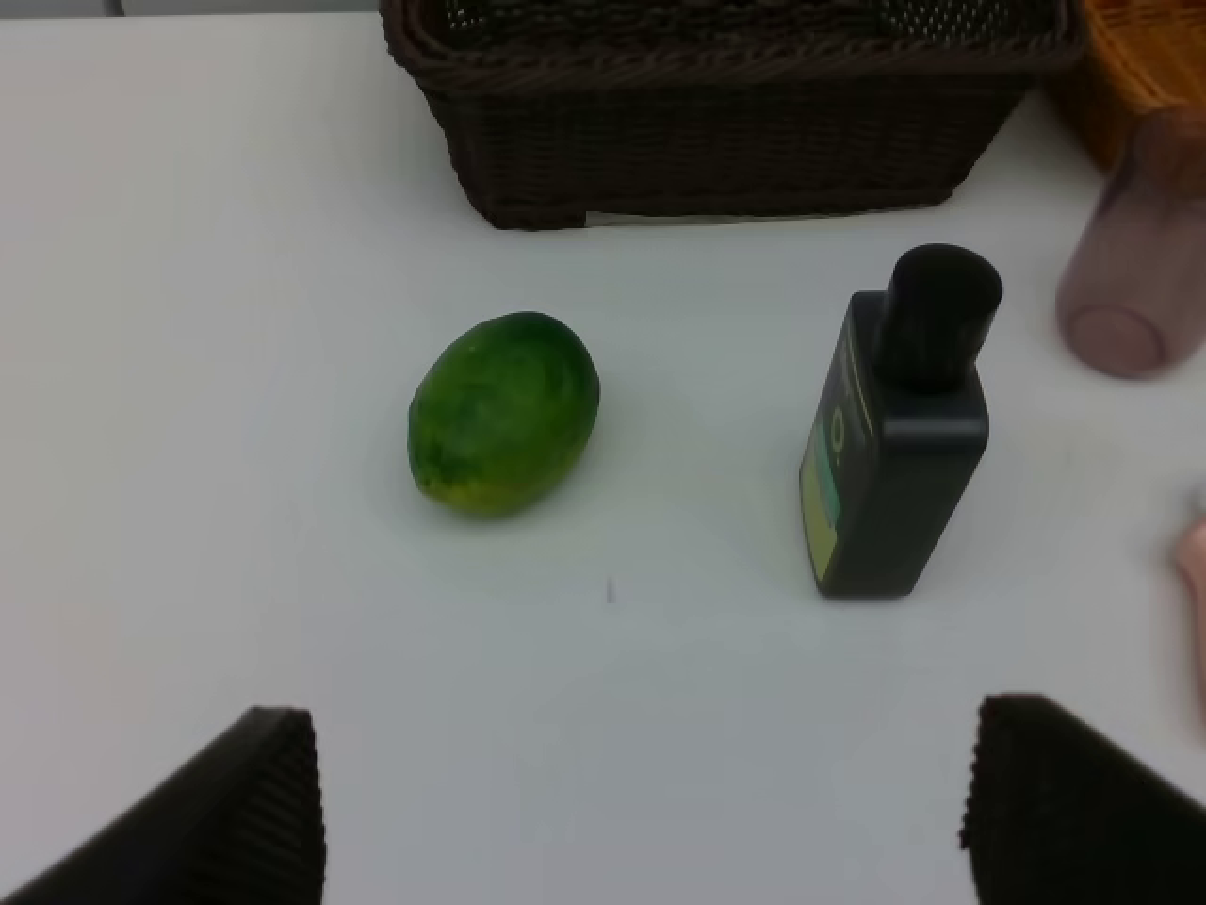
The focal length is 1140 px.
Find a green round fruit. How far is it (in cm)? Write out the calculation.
Pixel: (505, 411)
Endpoints: (443, 505), (564, 324)
Size in pixels = sqrt((564 - 443)**2 + (505 - 324)**2) = 218 px
Actual size ~ 8.2 cm
Depth = focal length * actual size / size in pixels = 1140 * 8.2 / 218 = 42.9 cm
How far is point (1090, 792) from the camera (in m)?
0.096
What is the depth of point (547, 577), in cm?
42.8
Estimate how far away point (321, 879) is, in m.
0.122
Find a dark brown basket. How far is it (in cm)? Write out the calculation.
Pixel: (717, 134)
Endpoints: (432, 115), (1010, 115)
Size in pixels = 1010 - 432 = 578 px
Actual size ~ 24.6 cm
Depth = focal length * actual size / size in pixels = 1140 * 24.6 / 578 = 48.5 cm
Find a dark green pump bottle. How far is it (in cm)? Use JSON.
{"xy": [903, 430], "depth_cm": 34.3}
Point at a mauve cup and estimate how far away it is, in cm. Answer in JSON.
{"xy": [1129, 263], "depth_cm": 45.9}
